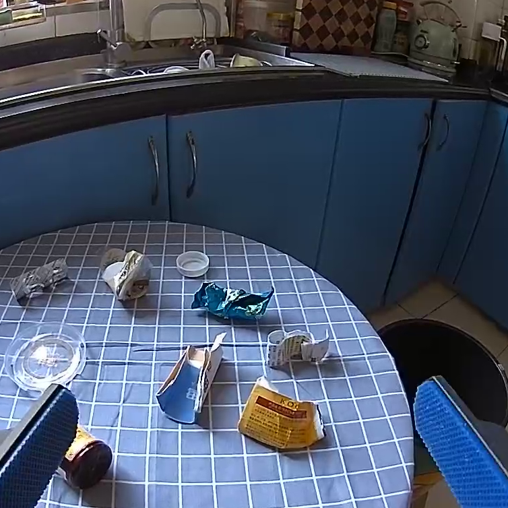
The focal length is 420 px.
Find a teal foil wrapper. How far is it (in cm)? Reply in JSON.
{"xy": [233, 301], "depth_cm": 43.4}
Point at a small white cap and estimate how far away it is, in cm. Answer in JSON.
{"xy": [194, 264], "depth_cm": 51.9}
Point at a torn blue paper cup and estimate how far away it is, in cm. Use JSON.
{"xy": [193, 381], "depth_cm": 35.0}
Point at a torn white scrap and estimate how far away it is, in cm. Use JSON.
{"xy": [298, 347], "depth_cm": 40.3}
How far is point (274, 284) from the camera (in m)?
0.500
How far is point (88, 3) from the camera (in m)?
0.834
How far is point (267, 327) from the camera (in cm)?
44.2
